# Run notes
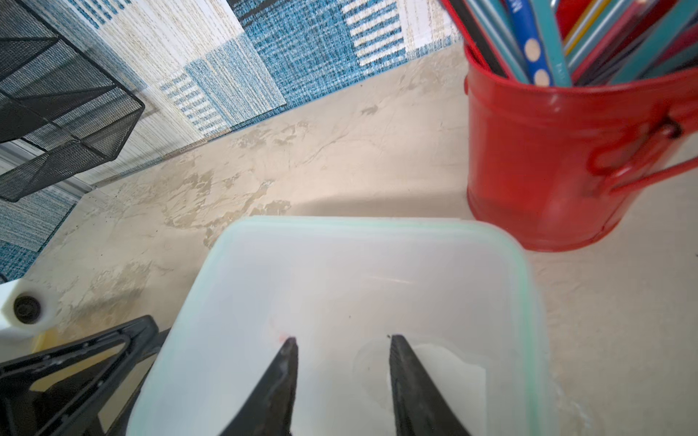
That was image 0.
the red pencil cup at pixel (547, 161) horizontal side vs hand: Right.
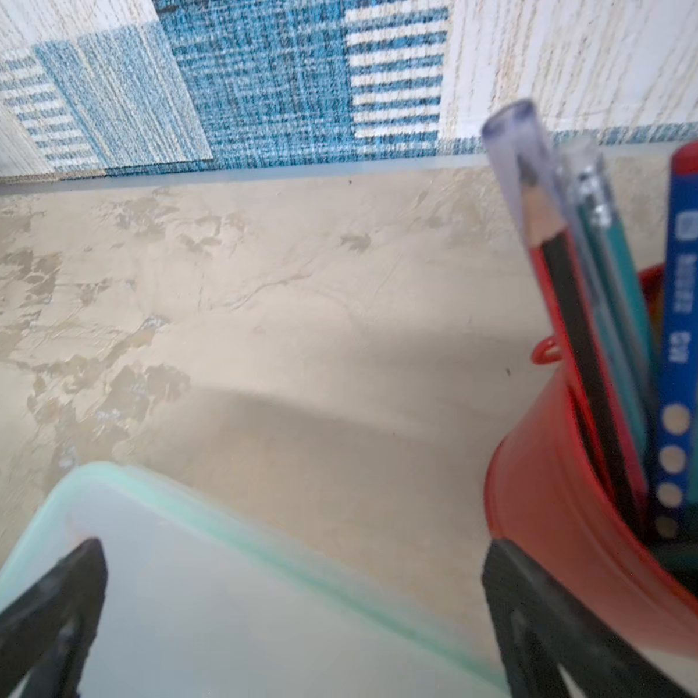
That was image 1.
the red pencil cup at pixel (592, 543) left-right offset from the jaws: Right by 7 centimetres.
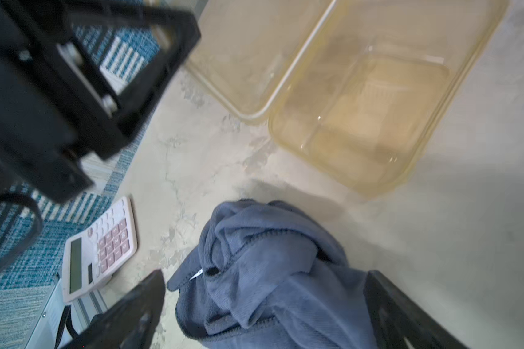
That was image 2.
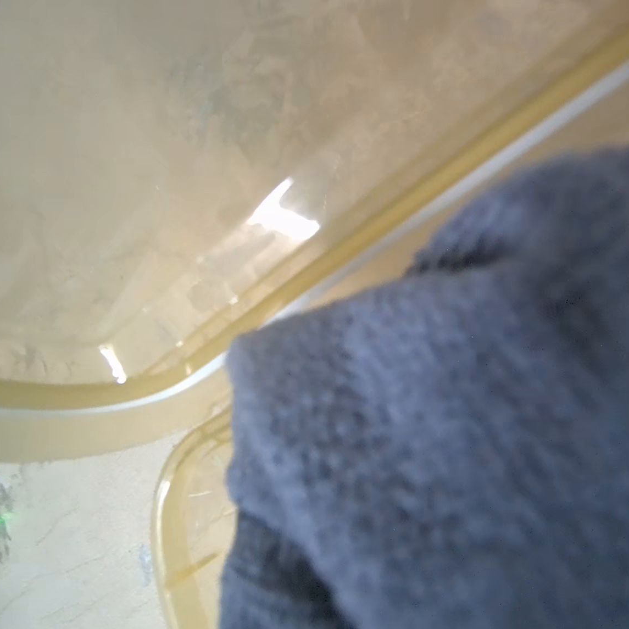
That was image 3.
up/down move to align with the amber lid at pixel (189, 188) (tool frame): Up by 6 centimetres.
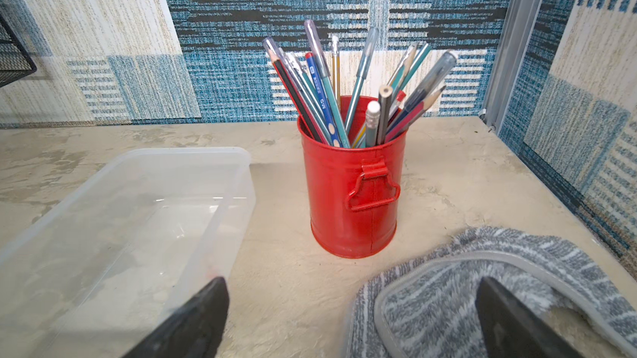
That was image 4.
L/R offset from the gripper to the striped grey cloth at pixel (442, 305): Right by 6 centimetres.
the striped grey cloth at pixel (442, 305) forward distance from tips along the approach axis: 5 centimetres.
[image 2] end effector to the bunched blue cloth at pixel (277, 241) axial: 6 centimetres.
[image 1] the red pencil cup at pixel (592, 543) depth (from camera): 10 centimetres.
